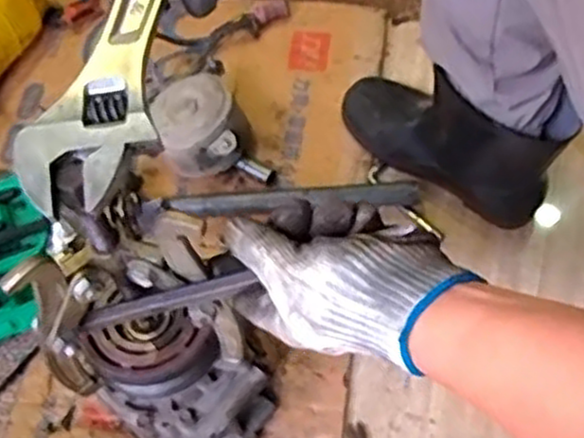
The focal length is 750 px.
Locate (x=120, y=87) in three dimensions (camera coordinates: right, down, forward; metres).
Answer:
(-0.093, -0.071, 0.418)

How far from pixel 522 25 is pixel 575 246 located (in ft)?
0.92

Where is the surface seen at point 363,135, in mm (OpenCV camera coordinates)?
(77, -88, 811)

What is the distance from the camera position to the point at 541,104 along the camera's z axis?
66.5 centimetres

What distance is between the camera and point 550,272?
759 millimetres

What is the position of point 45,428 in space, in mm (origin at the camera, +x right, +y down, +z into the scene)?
(-232, 198, 704)

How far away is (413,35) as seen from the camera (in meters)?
0.96

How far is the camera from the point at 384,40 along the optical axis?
0.95 m

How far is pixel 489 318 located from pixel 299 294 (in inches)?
3.82

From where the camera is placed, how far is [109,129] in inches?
16.05

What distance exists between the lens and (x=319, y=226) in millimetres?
410

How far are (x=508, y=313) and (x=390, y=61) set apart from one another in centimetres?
65.6

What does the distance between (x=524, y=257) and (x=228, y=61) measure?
425 millimetres

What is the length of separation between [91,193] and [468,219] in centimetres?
50.7

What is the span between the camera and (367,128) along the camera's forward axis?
2.650 feet

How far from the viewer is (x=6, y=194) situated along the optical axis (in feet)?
2.73

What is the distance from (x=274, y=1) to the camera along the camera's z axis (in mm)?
997
